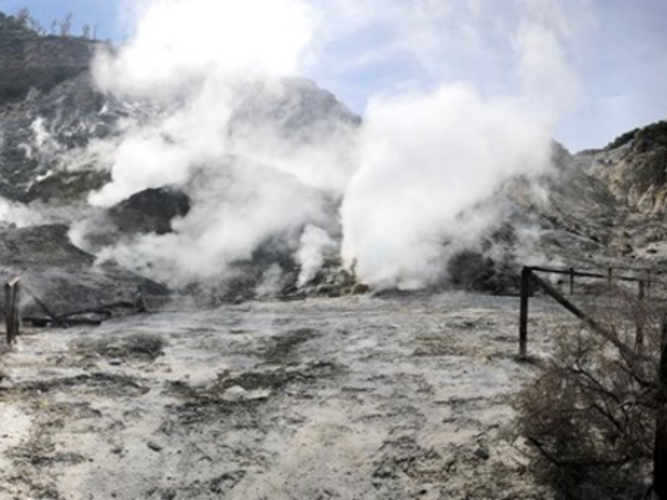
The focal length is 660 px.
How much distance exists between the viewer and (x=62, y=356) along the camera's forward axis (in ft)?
29.8

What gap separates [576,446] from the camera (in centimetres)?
567

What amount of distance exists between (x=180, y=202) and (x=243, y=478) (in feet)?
54.6

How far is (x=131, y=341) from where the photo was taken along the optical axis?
10.0 metres

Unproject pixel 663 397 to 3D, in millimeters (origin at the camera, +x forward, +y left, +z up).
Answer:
(4818, -2330, -1049)

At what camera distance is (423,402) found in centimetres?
754

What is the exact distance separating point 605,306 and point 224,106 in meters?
35.2

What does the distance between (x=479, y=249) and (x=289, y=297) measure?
5195 millimetres

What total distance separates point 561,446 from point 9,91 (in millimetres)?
40945

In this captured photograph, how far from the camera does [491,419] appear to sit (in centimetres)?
701

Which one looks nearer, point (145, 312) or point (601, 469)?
point (601, 469)

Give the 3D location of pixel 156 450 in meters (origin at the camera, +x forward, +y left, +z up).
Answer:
(6.39, 1.73, -1.97)

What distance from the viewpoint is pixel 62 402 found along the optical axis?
7347mm

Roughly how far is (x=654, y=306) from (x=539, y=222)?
58.0 ft

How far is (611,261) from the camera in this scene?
19562mm

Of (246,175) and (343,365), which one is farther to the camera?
(246,175)

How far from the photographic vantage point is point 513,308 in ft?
43.7

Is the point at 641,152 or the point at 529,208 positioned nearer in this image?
the point at 529,208

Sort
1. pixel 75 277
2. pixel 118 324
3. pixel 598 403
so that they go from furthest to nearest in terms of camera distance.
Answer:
pixel 75 277, pixel 118 324, pixel 598 403

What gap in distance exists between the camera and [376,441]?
6.64 meters

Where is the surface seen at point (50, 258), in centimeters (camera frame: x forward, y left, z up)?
(1688, 738, -21)

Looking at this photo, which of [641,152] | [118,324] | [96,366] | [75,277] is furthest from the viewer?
[641,152]

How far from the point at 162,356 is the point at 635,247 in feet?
59.5
